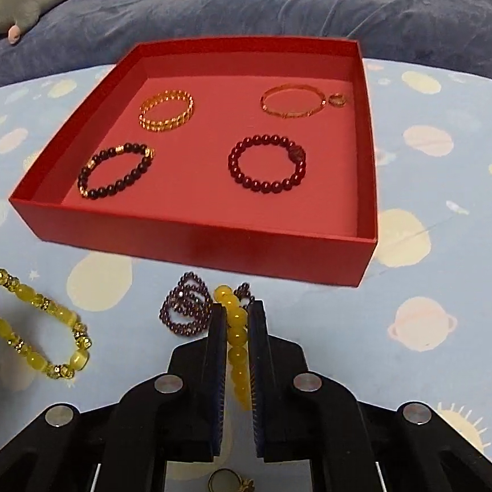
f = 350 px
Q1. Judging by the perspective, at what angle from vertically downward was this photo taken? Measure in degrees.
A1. About 34°.

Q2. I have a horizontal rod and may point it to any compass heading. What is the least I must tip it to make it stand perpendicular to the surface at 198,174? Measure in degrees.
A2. About 89°.

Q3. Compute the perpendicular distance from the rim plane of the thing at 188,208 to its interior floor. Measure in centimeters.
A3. About 5 centimeters.

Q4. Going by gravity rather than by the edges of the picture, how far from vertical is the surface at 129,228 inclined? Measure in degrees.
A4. About 1°.

